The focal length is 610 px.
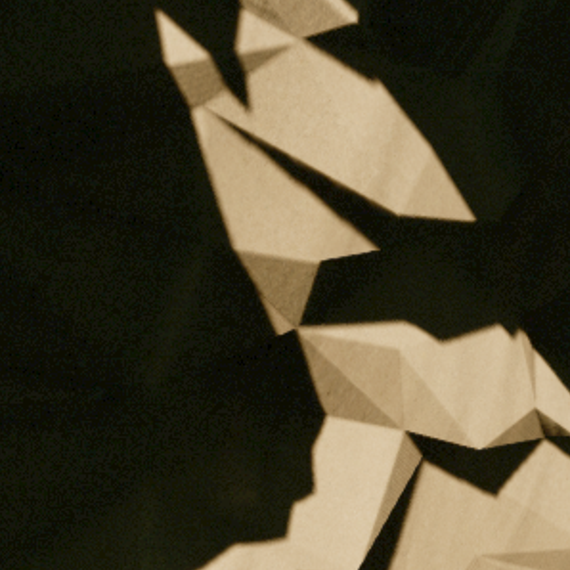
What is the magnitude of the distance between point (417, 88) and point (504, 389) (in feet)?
6.76

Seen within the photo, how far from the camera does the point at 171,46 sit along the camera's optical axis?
2.74m

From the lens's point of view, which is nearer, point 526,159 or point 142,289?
point 142,289

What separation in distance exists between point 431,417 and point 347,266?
1.17 meters

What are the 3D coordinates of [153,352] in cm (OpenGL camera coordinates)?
(-62, -32, -313)

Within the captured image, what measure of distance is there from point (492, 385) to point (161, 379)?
2076mm

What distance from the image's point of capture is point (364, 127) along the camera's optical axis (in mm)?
2929

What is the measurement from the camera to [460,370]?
3.80 metres

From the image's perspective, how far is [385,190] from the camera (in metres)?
3.02

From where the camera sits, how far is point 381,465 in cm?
396

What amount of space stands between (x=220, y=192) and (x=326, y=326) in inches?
40.8

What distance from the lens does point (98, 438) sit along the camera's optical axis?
12.1 feet

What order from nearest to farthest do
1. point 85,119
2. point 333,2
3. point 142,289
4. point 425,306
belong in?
point 333,2 < point 85,119 < point 142,289 < point 425,306

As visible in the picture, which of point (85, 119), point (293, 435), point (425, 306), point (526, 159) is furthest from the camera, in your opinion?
point (293, 435)

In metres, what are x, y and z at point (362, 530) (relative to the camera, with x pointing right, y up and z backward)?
(0.51, -1.54, -3.99)

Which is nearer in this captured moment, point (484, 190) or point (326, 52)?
point (326, 52)

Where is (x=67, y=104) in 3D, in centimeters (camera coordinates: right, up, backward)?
(-95, 82, -279)

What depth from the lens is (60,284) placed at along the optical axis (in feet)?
10.3

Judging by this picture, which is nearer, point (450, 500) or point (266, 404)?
point (266, 404)

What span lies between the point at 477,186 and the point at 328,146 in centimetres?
90

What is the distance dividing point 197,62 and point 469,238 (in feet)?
6.50

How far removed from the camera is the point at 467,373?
3816 millimetres

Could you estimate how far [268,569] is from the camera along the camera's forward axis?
12.9 feet
